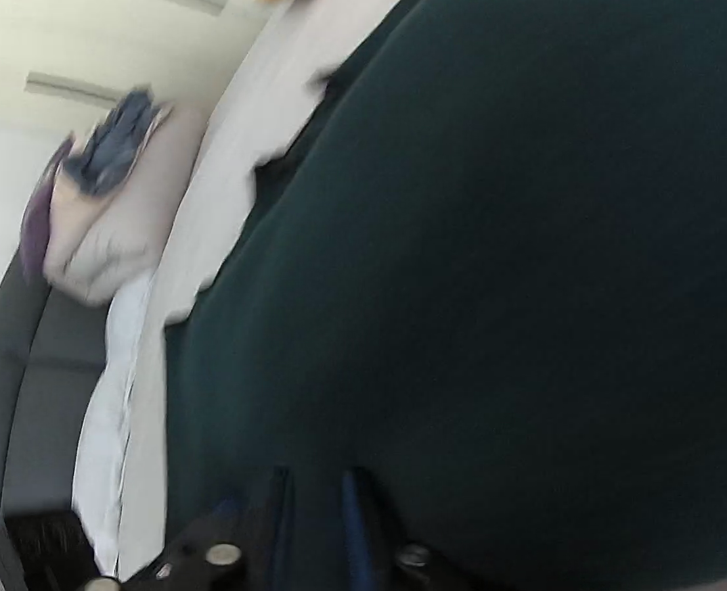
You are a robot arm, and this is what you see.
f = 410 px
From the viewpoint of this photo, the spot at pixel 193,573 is 61 mm away.
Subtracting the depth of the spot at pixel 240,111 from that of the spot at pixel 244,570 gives -619 mm.
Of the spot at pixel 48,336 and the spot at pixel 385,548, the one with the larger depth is the spot at pixel 48,336.
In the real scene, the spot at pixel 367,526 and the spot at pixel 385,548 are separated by 11 mm, point to point.
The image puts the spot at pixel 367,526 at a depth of 87 mm.
